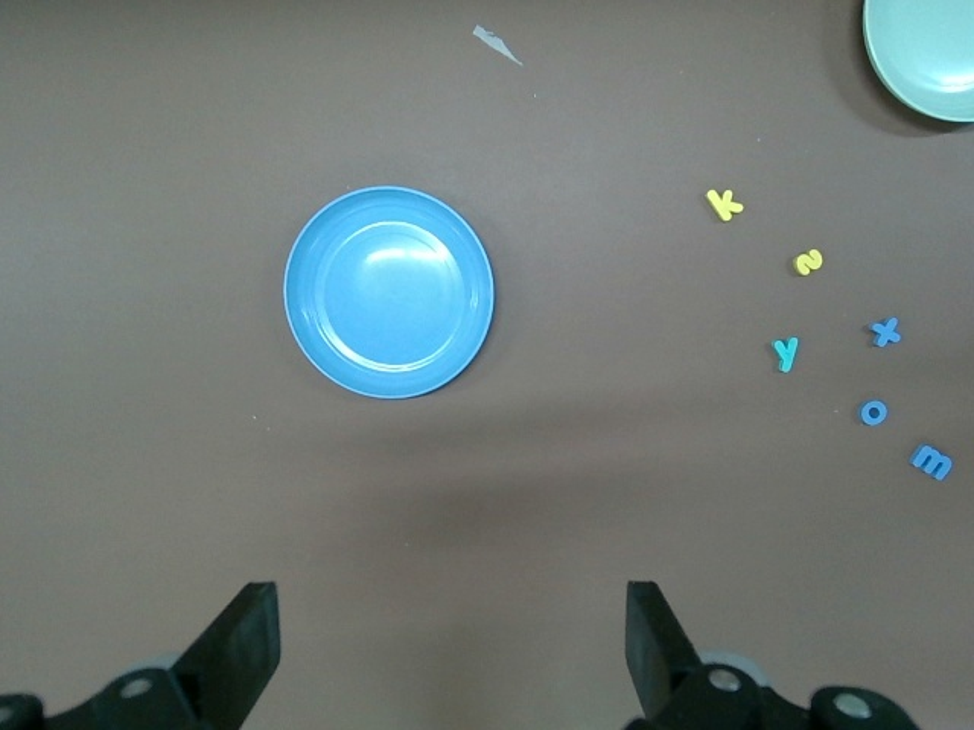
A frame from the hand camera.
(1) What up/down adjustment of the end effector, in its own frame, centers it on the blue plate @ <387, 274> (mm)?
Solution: In gripper coordinates, the vertical correction needed to align with the blue plate @ <387, 274> is 120 mm up.
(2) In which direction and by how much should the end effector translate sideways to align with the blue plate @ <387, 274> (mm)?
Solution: Roughly 91 mm to the left for the blue plate @ <387, 274>.
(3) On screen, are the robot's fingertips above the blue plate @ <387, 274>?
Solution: No.
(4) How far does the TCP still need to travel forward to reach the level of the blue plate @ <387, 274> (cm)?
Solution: 41.7 cm forward.
